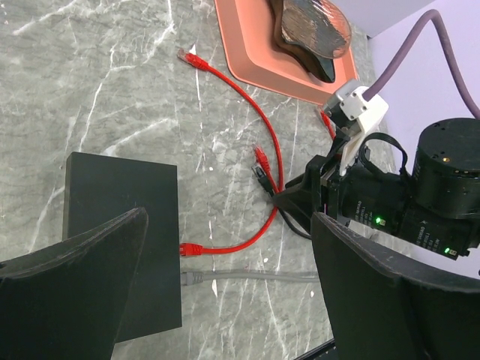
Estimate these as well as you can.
**Question:** To widen the gripper's gap from the red connector at (190, 249), is a move to the left or to the right needed?
**Answer:** right

**Question:** Seen in this image, does the grey connector at (193, 278) lie left or right of the gripper?
**Answer:** left

